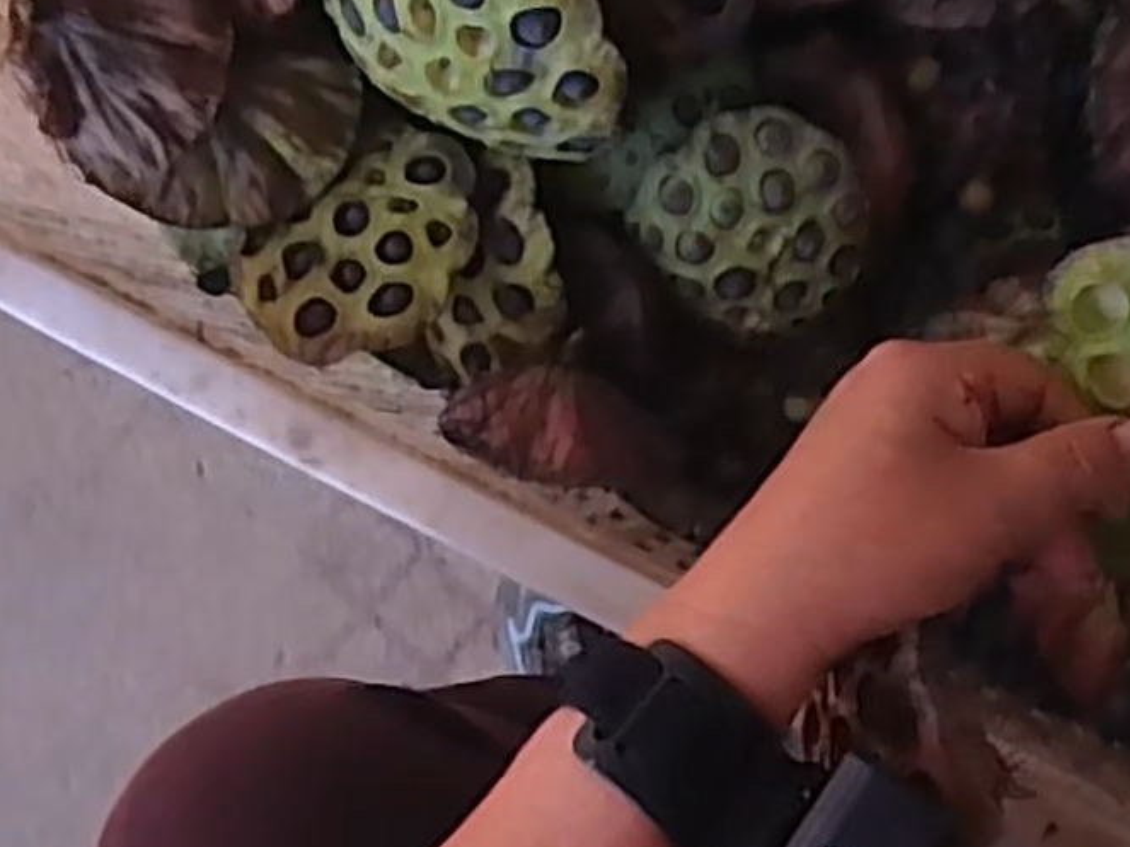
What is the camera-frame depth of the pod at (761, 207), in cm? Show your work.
Edges: (690, 131), (835, 298)
Physical size parallel to the image plane ≈ 9.6 cm
Apparent size = √((835 - 690)² + (298 - 131)²) = 221 px
Focal length ≈ 1290 px
Distance from the camera = focal length × physical size / apparent size = 1290 × 9.6 / 221 = 56.0 cm
